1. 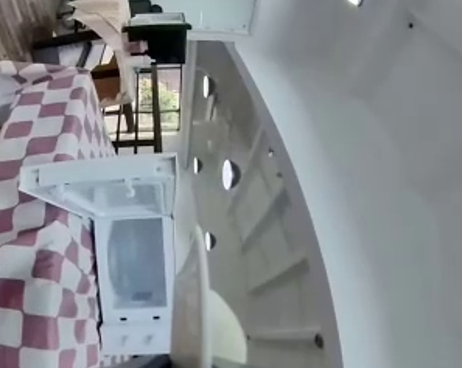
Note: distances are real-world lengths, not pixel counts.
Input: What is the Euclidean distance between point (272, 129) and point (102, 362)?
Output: Estimated: 2.55 m.
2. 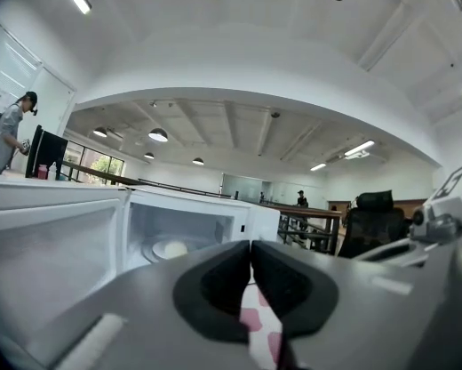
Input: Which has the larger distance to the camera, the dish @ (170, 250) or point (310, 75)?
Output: Point (310, 75) sits farther back.
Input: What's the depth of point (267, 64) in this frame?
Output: That's 1.32 m.
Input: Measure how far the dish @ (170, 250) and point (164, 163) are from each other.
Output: That's roughly 5.43 m.
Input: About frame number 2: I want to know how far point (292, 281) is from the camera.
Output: Estimated at 0.06 m.
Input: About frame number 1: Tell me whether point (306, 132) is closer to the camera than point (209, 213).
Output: yes
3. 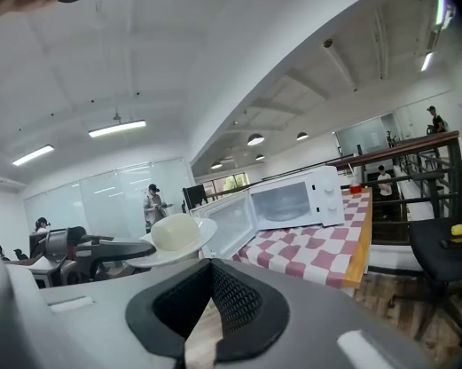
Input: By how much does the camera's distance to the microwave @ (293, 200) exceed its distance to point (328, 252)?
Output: by 0.29 m
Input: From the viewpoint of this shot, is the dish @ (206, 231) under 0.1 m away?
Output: no
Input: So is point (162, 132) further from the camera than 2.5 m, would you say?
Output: yes
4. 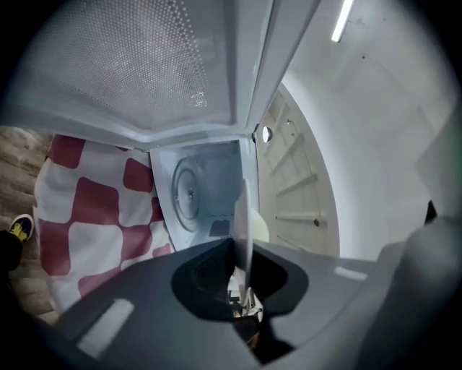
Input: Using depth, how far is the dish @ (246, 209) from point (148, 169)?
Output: The distance is about 0.27 m.
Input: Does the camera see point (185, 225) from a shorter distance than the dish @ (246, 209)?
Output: no
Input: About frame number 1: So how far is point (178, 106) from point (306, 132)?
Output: Estimated: 3.75 m.
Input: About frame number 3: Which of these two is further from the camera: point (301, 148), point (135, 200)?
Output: My answer is point (301, 148).
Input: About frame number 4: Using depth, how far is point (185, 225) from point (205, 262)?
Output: It's about 0.28 m.
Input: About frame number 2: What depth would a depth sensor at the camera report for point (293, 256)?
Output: The camera is 0.08 m from point (293, 256).
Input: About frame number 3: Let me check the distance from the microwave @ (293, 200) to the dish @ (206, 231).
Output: Straight line: 0.58 m.
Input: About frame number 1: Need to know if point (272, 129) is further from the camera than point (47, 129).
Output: yes
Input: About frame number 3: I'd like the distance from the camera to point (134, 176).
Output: About 3.15 m.
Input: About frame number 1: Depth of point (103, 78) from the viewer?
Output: 1.96 m or so.
